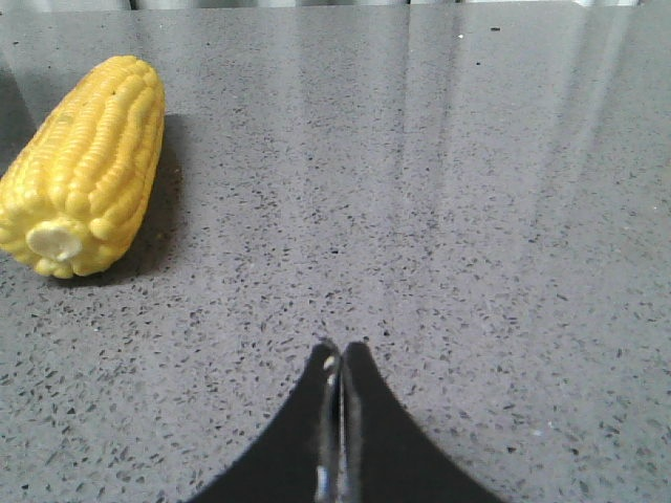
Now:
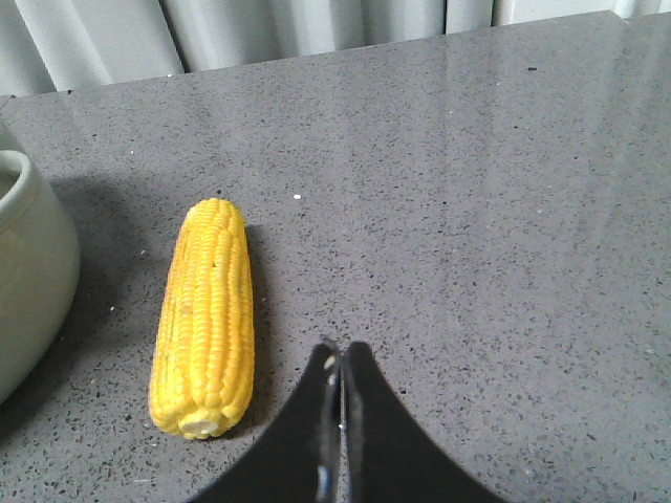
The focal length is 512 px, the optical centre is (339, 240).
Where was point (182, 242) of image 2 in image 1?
[83, 80]
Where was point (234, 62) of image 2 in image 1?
[187, 6]
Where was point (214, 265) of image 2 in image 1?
[114, 93]
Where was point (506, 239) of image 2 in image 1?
[466, 137]
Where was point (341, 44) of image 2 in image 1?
[302, 3]
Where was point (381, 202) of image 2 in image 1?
[329, 106]
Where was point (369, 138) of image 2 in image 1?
[323, 62]
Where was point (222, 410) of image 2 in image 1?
[91, 223]
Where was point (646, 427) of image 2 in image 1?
[628, 289]
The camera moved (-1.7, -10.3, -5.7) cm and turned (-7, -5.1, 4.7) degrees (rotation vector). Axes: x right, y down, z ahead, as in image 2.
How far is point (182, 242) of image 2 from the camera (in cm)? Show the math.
In image 1: (83, 80)
Lens distortion: small
Corrected for the turn = (83, 80) rotated by (7, 5.1, -4.7) degrees = (113, 37)
Disparity in y = 37 - 242 = -205 px
Pixels from centre = 37 - 240 = -203 px
Depth = (focal length * move down - pixels from centre * move ahead) / disparity = (512 * (-10.3) - (-203) * (-5.7)) / (-205) = (-5273.6 - 1157.1) / (-205) = -6430.7 / (-205) = 31.4 cm
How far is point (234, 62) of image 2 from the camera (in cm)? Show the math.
In image 1: (187, 6)
Lens distortion: small
Corrected for the turn = (187, 6) rotated by (7, 5.1, -4.7) degrees = (206, -55)
Disparity in y = -55 - 62 = -117 px
Pixels from centre = -55 - 240 = -295 px
Depth = (focal length * move down - pixels from centre * move ahead) / disparity = (512 * (-10.3) - (-295) * (-5.7)) / (-117) = (-5273.6 - 1681.5) / (-117) = -6955.1 / (-117) = 59.4 cm
